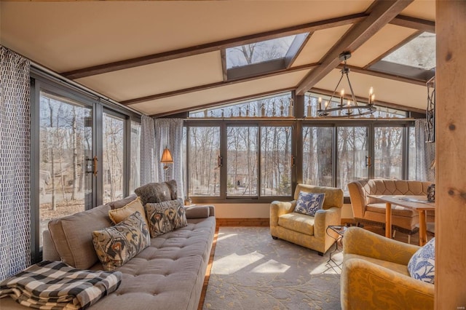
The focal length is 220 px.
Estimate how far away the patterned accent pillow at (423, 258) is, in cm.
151.6
